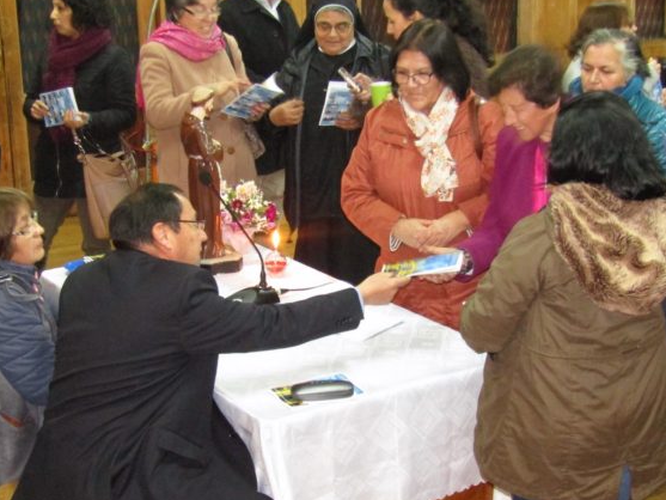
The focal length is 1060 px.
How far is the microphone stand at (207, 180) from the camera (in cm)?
293.0
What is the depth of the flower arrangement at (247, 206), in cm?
333.6
